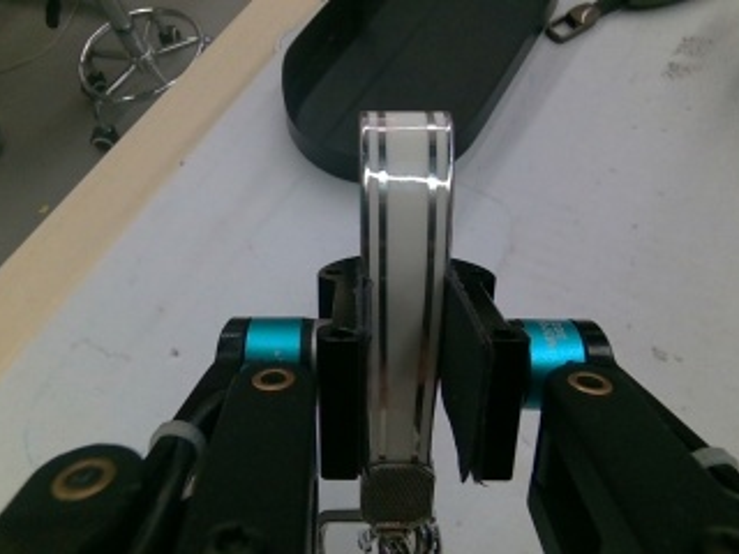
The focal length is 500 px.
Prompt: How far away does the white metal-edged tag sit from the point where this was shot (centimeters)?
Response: 9.2

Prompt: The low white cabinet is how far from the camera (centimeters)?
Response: Not in the image.

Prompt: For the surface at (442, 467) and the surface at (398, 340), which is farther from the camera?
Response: surface at (442, 467)

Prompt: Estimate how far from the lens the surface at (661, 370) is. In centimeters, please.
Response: 28.0

